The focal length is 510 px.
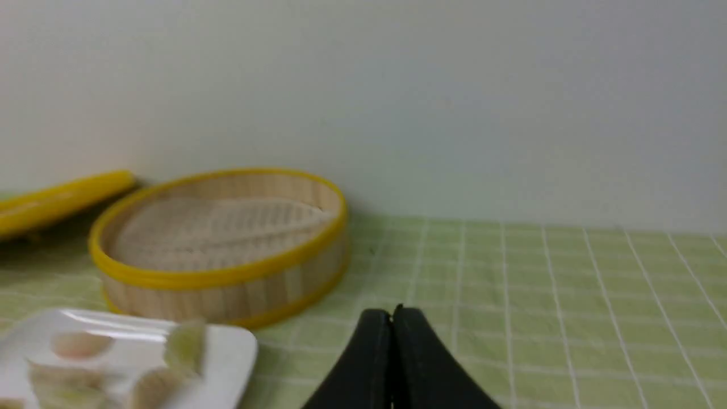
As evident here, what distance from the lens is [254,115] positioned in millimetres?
662

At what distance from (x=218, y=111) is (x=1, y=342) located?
14.00 inches

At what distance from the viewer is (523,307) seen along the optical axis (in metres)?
0.495

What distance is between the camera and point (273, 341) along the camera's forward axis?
460 mm

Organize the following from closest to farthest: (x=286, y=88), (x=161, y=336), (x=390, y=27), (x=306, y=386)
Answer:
(x=306, y=386) → (x=161, y=336) → (x=390, y=27) → (x=286, y=88)

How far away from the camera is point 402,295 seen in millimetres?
518

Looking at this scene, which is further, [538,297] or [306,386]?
[538,297]

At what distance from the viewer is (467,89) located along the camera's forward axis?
590mm

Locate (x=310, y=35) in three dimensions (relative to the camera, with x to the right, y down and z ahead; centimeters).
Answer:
(-7.4, -20.7, 59.9)

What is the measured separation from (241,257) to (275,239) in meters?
0.045

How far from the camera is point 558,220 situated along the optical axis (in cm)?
64.1

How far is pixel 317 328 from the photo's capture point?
18.72 inches

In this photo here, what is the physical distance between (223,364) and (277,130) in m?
0.337

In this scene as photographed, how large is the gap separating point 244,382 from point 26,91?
58.8cm

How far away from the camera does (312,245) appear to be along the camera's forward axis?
1.592ft

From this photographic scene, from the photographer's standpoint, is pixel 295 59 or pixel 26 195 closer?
pixel 295 59

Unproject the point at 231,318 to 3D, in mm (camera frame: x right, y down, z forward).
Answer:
(-128, 94, 463)

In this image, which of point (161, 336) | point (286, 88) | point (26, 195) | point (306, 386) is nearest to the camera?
point (306, 386)

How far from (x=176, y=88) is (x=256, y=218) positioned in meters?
0.204

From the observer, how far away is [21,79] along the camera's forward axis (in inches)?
27.91

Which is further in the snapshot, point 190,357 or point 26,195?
point 26,195

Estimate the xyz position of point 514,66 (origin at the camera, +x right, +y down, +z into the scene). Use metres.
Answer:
(0.154, -0.162, 0.568)

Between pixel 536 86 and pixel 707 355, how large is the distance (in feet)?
1.024
